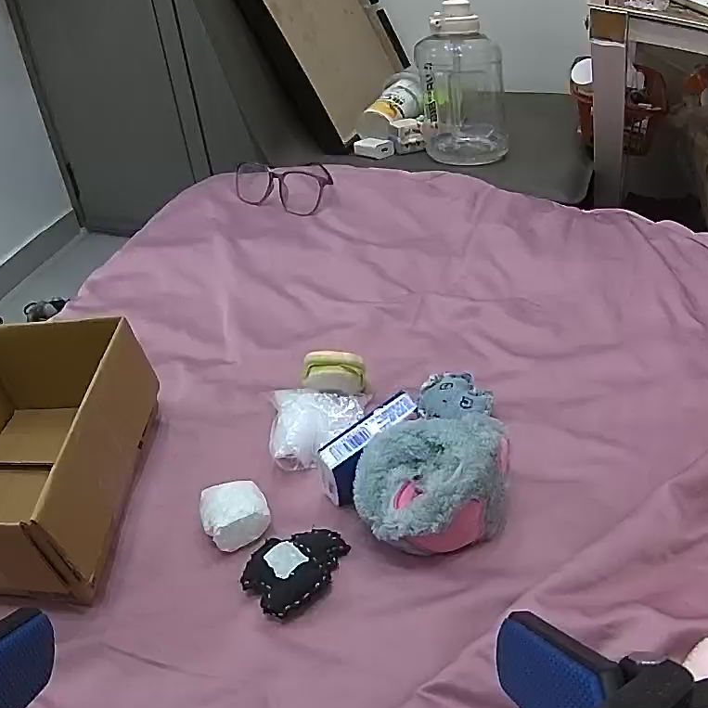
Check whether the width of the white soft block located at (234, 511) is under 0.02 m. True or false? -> false
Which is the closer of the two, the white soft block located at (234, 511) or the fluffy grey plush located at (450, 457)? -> the fluffy grey plush
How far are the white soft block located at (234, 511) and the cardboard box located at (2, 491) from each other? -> around 0.223 m
